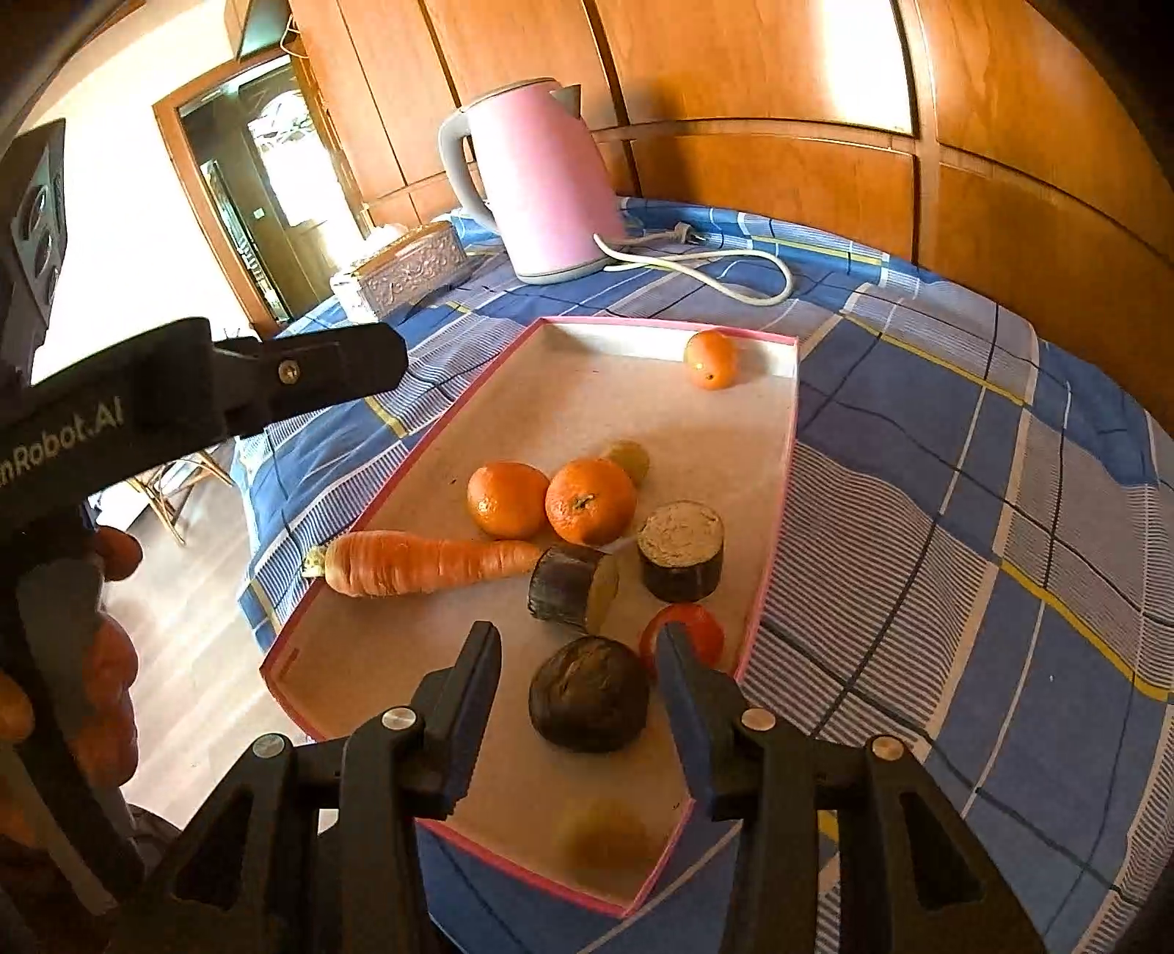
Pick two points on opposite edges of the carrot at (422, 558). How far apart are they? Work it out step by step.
Actual size: about 2.5 cm
Edges: (422, 537), (422, 592)
Apparent size = 592 - 537 = 55 px
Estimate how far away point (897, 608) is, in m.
0.152
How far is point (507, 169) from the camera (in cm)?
36.7
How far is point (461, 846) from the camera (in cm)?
10.9
